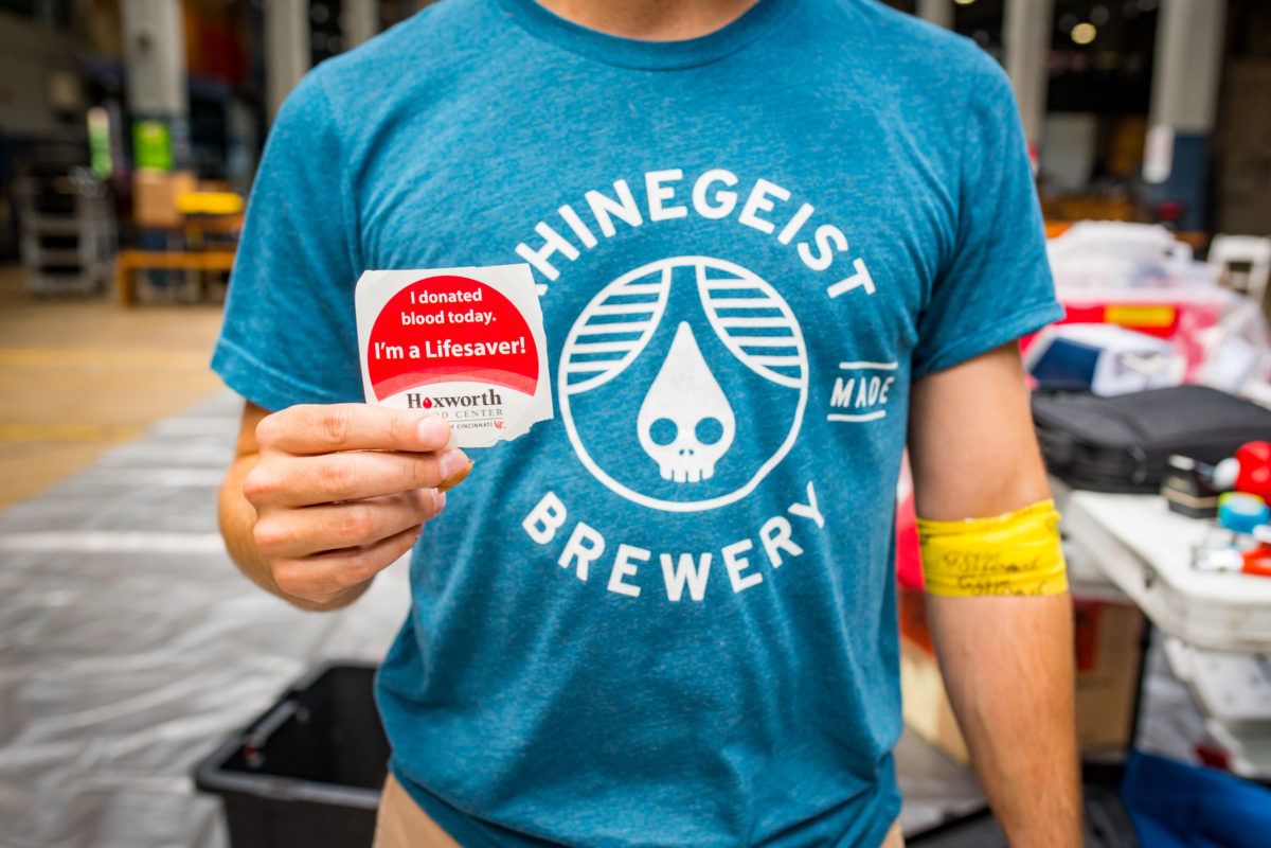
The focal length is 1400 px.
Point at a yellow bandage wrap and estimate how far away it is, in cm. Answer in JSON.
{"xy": [996, 554], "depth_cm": 94.0}
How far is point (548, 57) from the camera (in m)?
0.878
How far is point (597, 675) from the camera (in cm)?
86.1
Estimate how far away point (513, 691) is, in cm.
87.8
